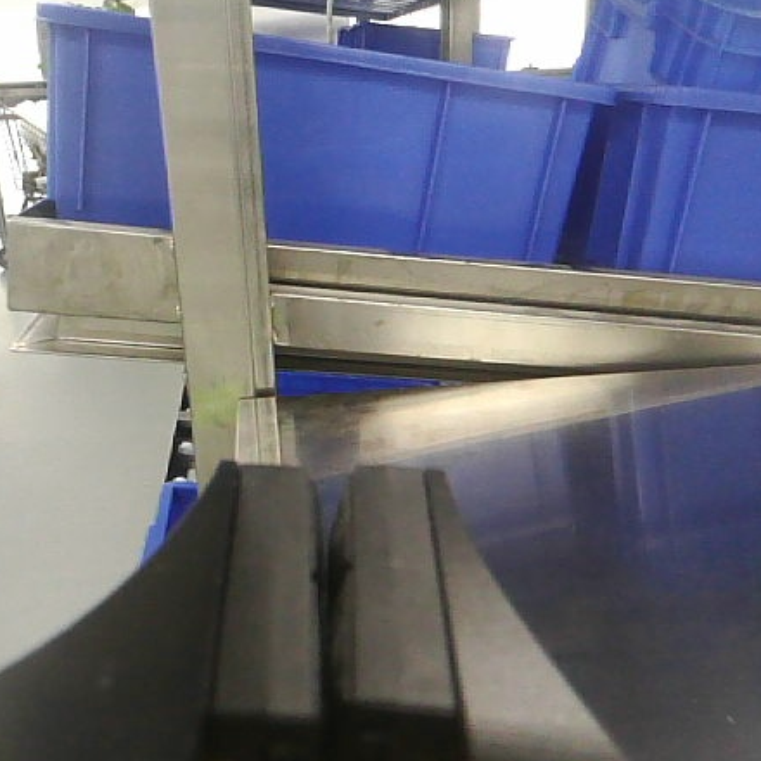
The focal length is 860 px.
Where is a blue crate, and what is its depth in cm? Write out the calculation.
Position in the image: (741, 185)
Endpoints: (721, 277), (738, 93)
Size in the image = sqrt((738 - 721)^2 + (277 - 93)^2) = 185 px
True size ≈ 14.6 cm
Depth = focal length * true size / size in the image = 860 * 14.6 / 185 = 67.9 cm
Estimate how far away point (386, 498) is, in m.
0.10
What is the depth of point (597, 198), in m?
0.77
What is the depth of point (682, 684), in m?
0.31
